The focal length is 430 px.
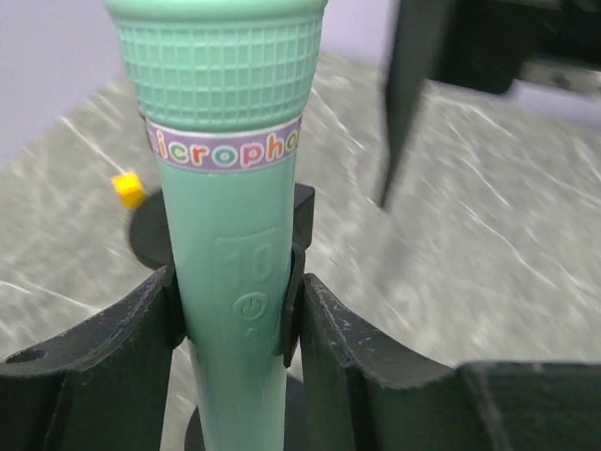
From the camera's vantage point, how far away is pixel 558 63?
0.653ft

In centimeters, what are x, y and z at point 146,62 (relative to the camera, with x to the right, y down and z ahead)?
(-2.9, -3.1, 7.9)

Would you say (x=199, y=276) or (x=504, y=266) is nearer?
(x=199, y=276)

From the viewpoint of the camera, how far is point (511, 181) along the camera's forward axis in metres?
0.531

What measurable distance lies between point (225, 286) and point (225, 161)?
0.036 meters

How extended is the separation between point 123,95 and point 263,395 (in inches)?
22.65

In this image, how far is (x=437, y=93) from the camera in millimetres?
634

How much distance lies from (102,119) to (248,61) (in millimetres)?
566

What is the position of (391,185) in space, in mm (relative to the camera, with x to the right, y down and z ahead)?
(38, -17, 185)

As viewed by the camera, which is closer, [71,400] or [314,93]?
[71,400]

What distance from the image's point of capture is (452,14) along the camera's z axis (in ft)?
0.625

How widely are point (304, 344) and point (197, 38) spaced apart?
97mm

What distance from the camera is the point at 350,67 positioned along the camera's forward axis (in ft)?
2.189

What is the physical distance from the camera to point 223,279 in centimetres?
10.9

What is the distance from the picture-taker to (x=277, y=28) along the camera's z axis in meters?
0.077

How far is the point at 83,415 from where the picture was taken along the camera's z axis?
6.3 centimetres

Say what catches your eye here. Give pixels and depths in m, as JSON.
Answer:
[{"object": "mint-green microphone", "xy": [226, 188], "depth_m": 0.094}]

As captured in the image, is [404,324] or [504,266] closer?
[404,324]
